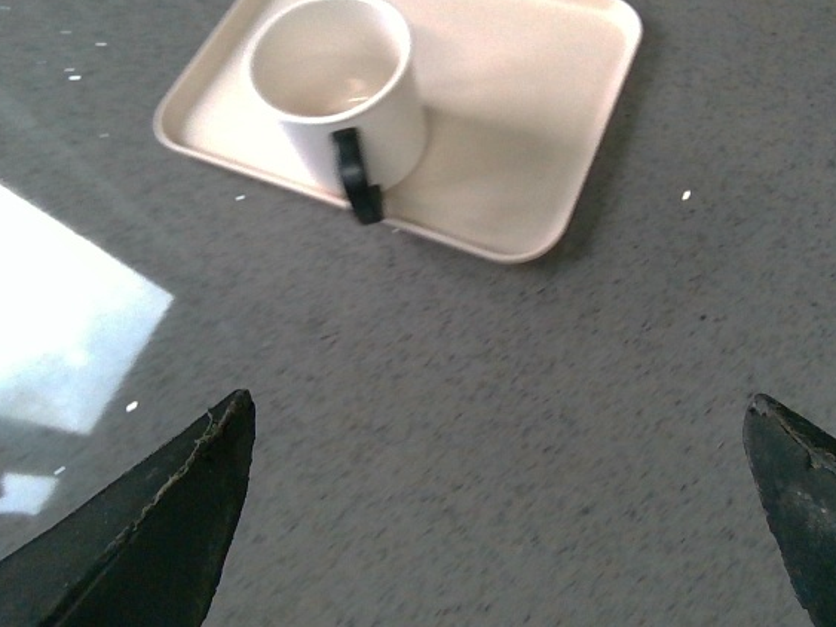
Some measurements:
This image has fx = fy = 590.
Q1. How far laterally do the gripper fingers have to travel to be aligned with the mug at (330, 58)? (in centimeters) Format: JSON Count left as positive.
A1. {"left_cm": 8.6}

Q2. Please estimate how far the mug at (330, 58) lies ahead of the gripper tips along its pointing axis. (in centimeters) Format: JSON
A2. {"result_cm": 31.4}

